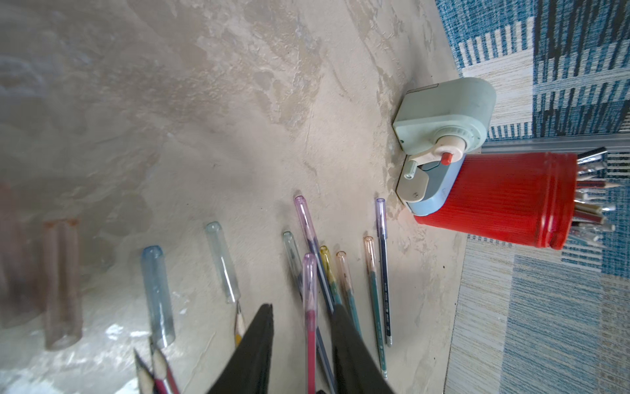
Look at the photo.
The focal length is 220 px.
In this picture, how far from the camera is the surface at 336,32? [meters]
0.190 m

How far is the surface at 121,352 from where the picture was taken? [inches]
4.0 in

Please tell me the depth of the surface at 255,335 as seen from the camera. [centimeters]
7.5 cm

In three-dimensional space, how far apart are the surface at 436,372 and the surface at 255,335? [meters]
0.602 m

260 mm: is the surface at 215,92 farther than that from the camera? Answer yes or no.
no

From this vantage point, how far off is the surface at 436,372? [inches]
18.9 in

